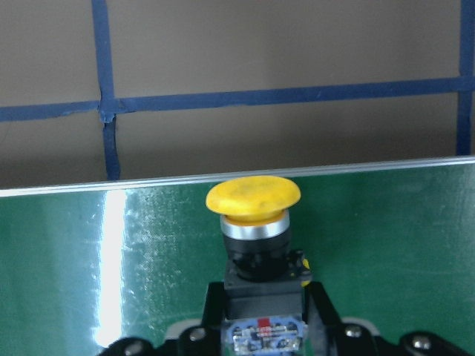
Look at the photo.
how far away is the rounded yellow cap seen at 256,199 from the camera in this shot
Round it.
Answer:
6 inches
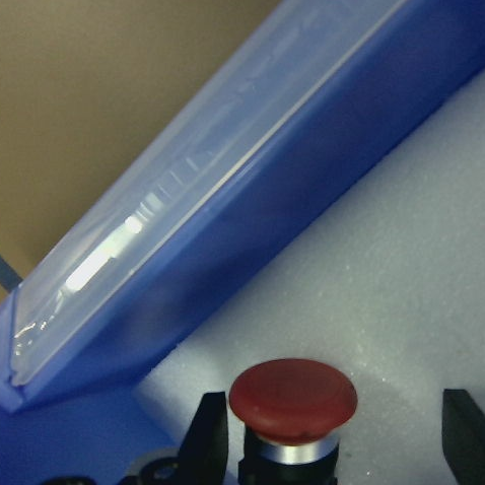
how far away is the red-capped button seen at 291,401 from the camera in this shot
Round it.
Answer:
6 inches
